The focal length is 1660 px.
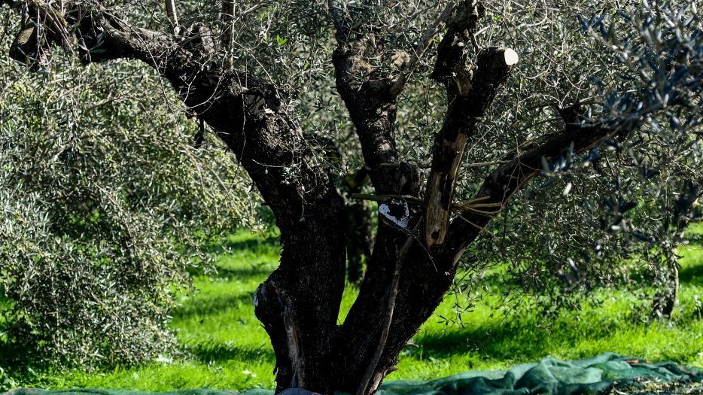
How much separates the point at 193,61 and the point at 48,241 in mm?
5709

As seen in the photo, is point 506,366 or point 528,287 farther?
point 506,366

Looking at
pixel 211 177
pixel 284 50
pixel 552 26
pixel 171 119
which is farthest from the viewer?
pixel 211 177

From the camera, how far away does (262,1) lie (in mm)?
9696

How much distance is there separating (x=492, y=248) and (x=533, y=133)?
0.96 m

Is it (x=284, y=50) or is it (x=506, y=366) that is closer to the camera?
(x=284, y=50)

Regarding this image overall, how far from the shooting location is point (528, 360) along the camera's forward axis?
1852 centimetres

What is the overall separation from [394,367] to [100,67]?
17.9ft

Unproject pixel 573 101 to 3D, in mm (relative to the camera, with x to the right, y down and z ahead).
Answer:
(1355, -587, 10108)

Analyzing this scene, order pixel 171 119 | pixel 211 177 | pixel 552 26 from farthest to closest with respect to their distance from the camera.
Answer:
pixel 211 177 > pixel 171 119 > pixel 552 26

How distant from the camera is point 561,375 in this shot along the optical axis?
1540cm

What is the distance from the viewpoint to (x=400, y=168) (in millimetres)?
10314

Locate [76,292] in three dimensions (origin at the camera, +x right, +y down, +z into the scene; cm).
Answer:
(-267, 92, 1611)

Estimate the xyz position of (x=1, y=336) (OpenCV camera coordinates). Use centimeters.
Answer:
(-369, 147, 1750)

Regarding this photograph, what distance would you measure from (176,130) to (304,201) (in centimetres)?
549

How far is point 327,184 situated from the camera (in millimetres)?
10866

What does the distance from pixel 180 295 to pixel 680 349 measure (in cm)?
961

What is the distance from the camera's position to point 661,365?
16.3 metres

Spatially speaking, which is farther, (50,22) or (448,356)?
(448,356)

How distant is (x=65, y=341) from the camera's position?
16289 mm

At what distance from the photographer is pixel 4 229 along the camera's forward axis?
47.3 ft

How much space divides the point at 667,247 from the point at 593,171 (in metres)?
2.48

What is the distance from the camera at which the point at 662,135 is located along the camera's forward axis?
18.0 feet
